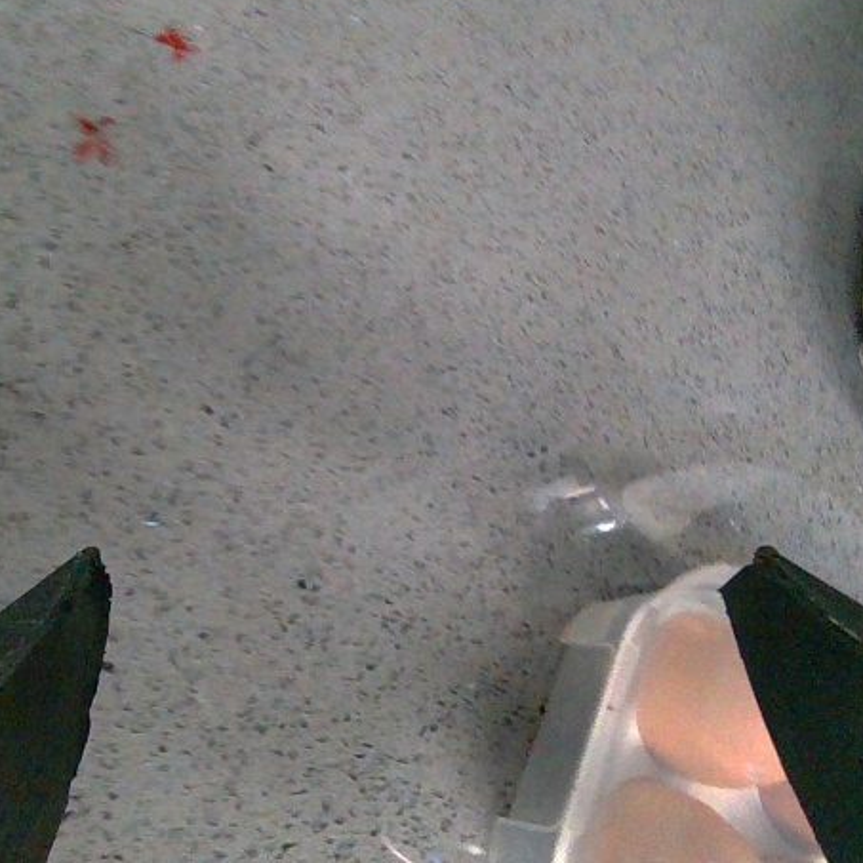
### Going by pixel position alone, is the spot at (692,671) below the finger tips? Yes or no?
Yes.

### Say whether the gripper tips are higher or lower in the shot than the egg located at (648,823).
Higher.

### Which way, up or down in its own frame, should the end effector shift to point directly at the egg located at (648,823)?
Down.

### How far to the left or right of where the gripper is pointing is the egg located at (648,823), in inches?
Right by 2.3 in.

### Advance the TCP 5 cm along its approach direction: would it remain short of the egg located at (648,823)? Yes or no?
No.

